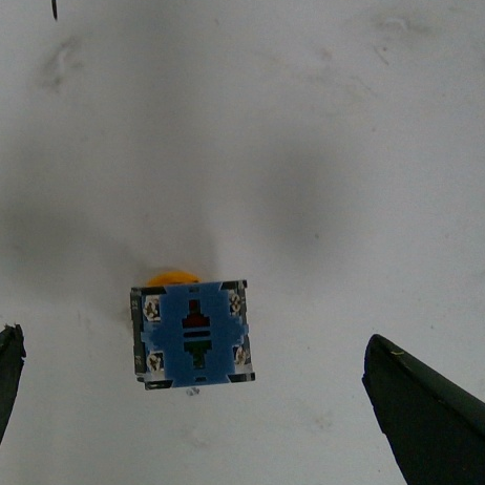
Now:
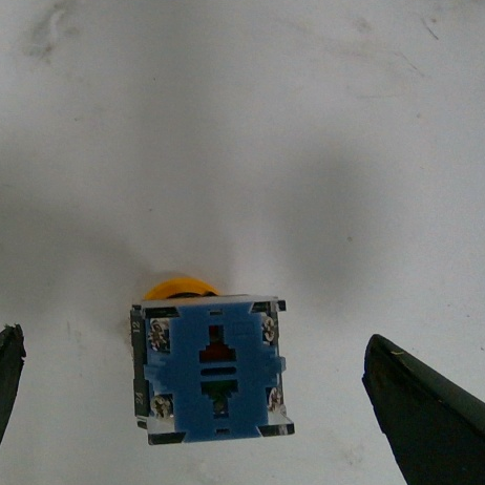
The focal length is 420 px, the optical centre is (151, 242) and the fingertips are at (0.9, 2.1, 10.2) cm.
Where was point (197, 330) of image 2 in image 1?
[180, 303]
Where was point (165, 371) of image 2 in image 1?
[156, 334]
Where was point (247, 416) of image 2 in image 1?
[219, 367]
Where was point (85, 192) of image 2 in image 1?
[91, 201]
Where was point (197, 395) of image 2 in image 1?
[181, 352]
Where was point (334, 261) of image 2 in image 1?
[303, 255]
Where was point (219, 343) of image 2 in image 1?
[197, 313]
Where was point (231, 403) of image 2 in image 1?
[207, 358]
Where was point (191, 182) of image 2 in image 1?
[180, 190]
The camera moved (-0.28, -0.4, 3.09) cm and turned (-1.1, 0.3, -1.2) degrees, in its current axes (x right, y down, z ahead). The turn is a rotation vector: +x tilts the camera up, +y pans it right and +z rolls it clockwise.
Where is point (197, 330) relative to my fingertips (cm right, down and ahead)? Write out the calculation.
Same point in image 1: (180, 303)
Lens distortion: small
Without the rotation = (180, 303) rotated by (1.1, -0.3, 1.2) degrees = (177, 295)
Parallax in y = 295 − 330 = -35 px
Pixels from centre = 295 − 242 = 53 px
Depth = (focal length × move down − pixels from centre × move ahead) ÷ parallax = (420 × (-0.4) − 53 × 3.09) ÷ (-35) = (-168 − 163.77) ÷ (-35) = -331.77 ÷ (-35) = 9.5 cm
Right of the camera = (x − centre x) × depth ÷ focal length = (197 − 151) × 9.5 ÷ 420 = 1.0 cm
Down from the camera = (y − centre y) × depth ÷ focal length = (330 − 242) × 9.5 ÷ 420 = 2.0 cm
Offset = (right, down, depth) − fingertips = (1.0, 2.0, 9.5) − (0.9, 2.1, 10.2) = (0.1, -0.1, -0.7) cm
Between the fingers? yes
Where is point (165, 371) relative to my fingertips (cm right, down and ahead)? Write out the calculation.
Same point in image 1: (156, 334)
Lens distortion: small
Without the rotation = (156, 334) rotated by (1.1, -0.3, 1.2) degrees = (152, 326)
Parallax in y = 326 − 371 = -45 px
Pixels from centre = 326 − 242 = 84 px
Depth = (focal length × move down − pixels from centre × move ahead) ÷ parallax = (420 × (-0.4) − 84 × 3.09) ÷ (-45) = (-168 − 259.56) ÷ (-45) = -427.56 ÷ (-45) = 9.5 cm
Right of the camera = (x − centre x) × depth ÷ focal length = (165 − 151) × 9.5 ÷ 420 = 0.3 cm
Down from the camera = (y − centre y) × depth ÷ focal length = (371 − 242) × 9.5 ÷ 420 = 2.9 cm
Offset = (right, down, depth) − fingertips = (0.3, 2.9, 9.5) − (0.9, 2.1, 10.2) = (-0.6, 0.8, -0.7) cm
Between the fingers? yes
